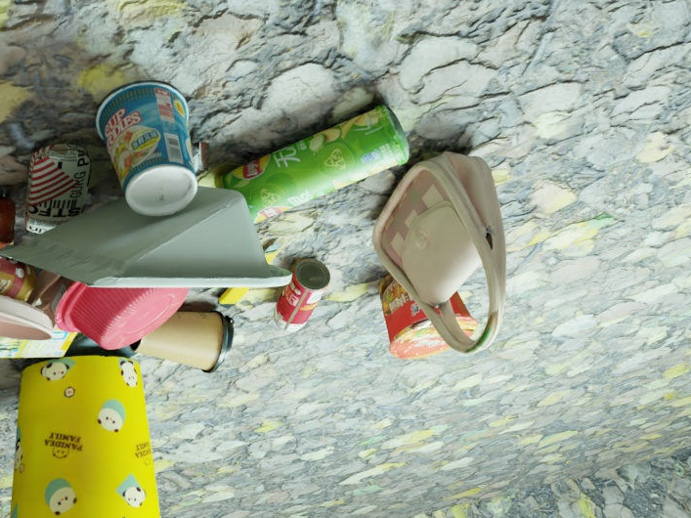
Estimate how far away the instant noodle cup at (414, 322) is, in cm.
137.6
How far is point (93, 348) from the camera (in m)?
1.347
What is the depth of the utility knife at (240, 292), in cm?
126.2
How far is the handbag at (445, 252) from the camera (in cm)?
111.7
